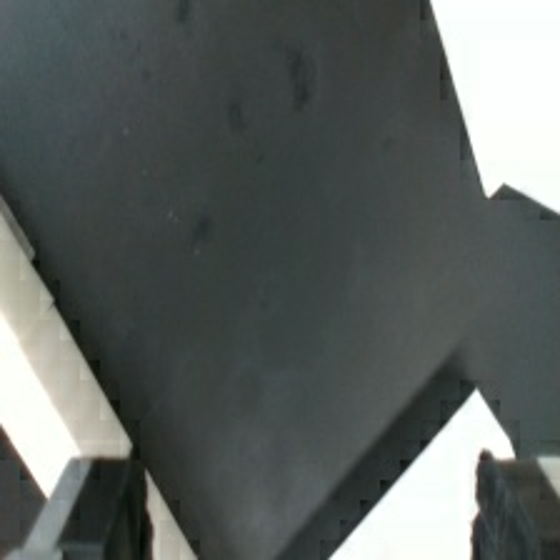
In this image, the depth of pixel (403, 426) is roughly 20.9cm.
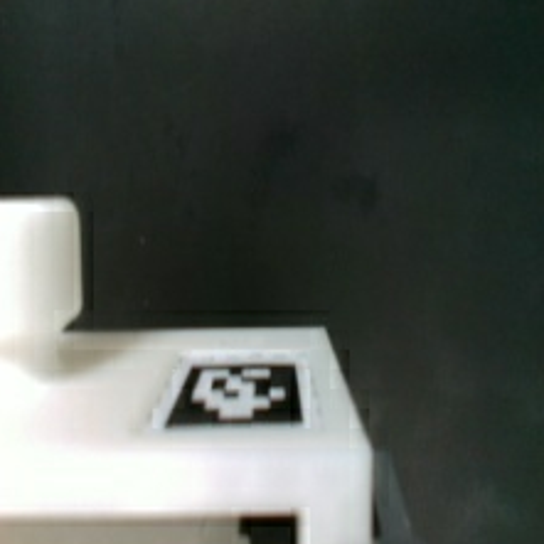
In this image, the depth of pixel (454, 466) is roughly 13.7cm.
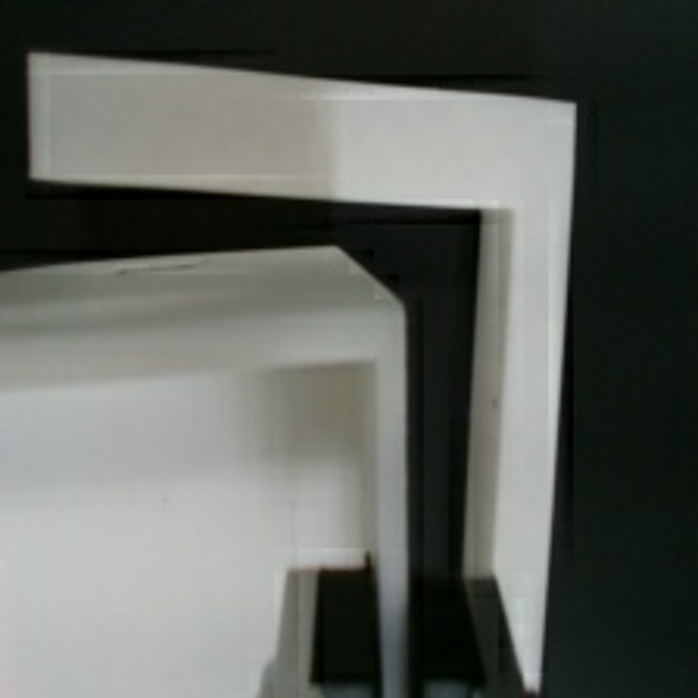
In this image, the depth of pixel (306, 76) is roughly 18.2cm.
